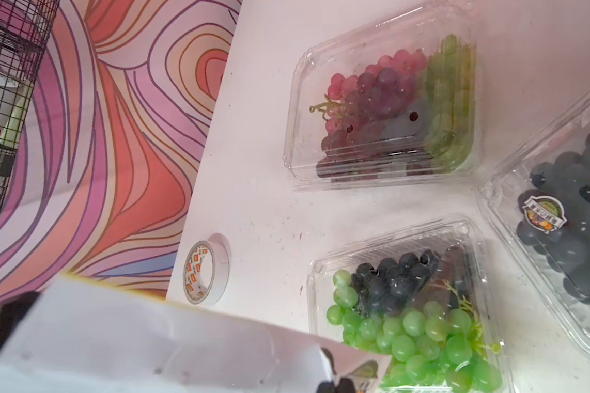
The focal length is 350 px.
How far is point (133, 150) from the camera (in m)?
0.637
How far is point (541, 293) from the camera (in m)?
0.276
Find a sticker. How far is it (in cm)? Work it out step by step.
Pixel: (543, 208)
Edge pixels: (538, 195), (552, 231)
Span in pixels = √((552 − 538)² + (231 − 195)²) = 39 px
Real span ≈ 2.3 cm
Depth = focal length × real span ÷ span in pixels = 350 × 2.3 ÷ 39 = 20.6 cm
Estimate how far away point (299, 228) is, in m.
0.459
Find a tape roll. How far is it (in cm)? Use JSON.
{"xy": [206, 264], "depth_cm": 54.9}
